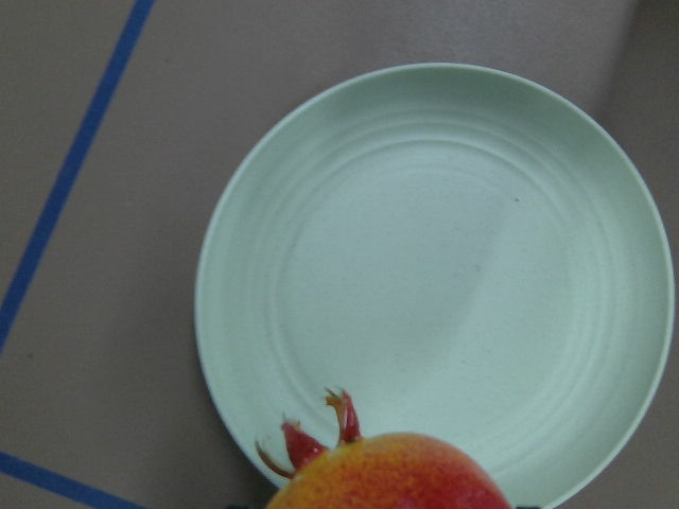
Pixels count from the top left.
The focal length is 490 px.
Q: What's the range from the camera to the spot at [90, 481]? Answer in cm.
A: 26.0 centimetres
Q: Distance of the spot at [359, 93] from the lens? Answer in cm.
A: 24.5 centimetres
Q: Less than 20 centimetres from the camera: is that where the spot at [290, 420] is?
A: no
